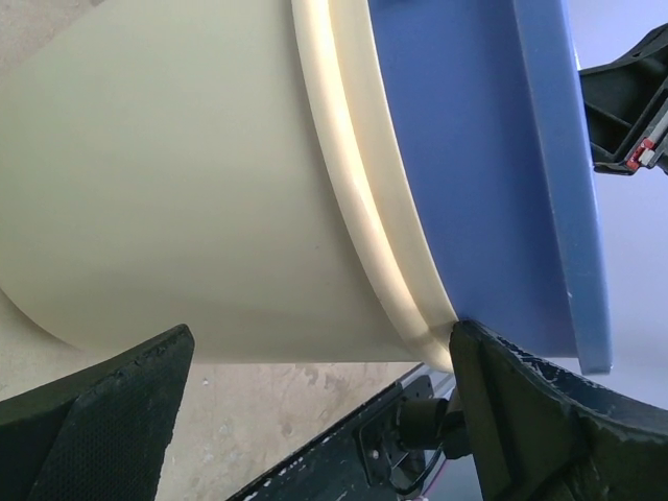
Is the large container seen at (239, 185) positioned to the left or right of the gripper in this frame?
left
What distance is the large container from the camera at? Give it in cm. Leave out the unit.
13.2
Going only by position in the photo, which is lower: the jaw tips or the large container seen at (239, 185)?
the jaw tips
